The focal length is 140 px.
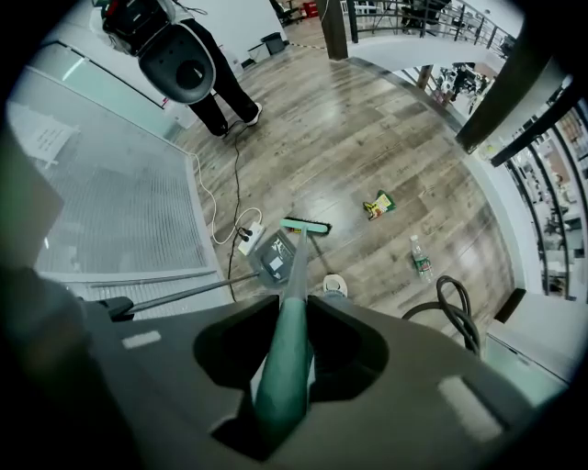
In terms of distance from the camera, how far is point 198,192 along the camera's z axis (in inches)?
44.27

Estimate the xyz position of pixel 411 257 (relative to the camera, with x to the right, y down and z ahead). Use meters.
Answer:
(0.598, 0.144, 0.584)

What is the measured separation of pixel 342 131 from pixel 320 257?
0.811 m

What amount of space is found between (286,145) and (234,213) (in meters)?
0.602

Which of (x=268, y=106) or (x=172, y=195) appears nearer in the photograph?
(x=172, y=195)

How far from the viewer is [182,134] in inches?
59.66

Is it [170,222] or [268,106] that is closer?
[170,222]

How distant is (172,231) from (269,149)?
88.7 centimetres

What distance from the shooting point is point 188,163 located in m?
1.213

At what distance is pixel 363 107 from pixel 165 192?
159.4cm

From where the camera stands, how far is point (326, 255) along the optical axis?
2.369 ft

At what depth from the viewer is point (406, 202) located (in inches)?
24.41

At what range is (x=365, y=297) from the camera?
631mm

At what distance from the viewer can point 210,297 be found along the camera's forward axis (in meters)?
0.761

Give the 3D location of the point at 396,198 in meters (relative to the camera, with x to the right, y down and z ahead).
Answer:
(0.547, -0.164, 0.640)

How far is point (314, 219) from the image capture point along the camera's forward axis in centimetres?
76.6

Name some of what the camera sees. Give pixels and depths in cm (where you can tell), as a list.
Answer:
- dark grey dustpan [273, 257]: 81.5 cm
- green-and-yellow snack wrapper [378, 205]: 64.0 cm
- plastic bottle [419, 259]: 52.7 cm
- green broom handle [291, 312]
- white power strip [245, 240]: 83.9 cm
- black hose [454, 308]
